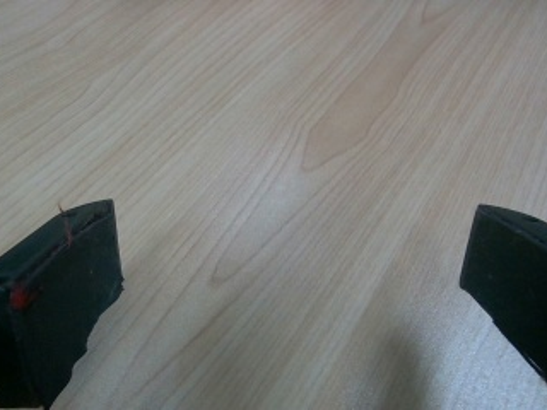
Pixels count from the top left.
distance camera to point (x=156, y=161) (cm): 16.2
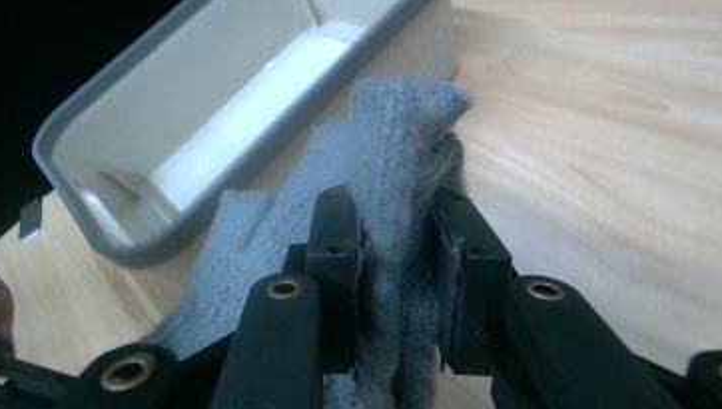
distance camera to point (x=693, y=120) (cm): 23.9
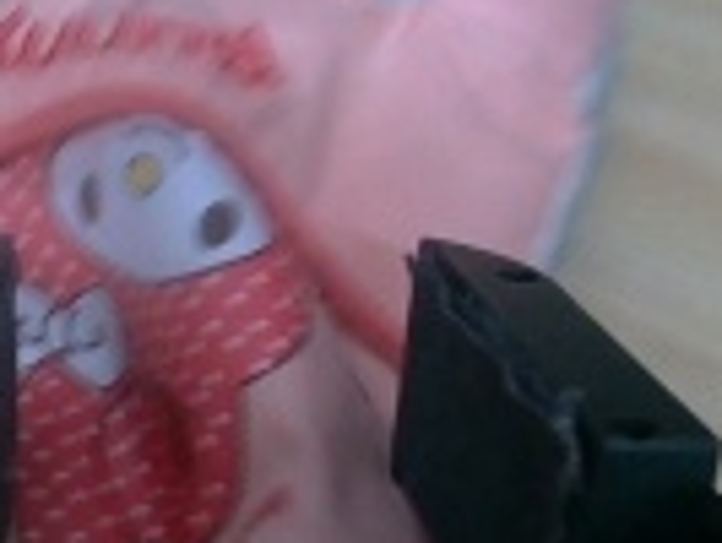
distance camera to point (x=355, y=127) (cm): 12.3
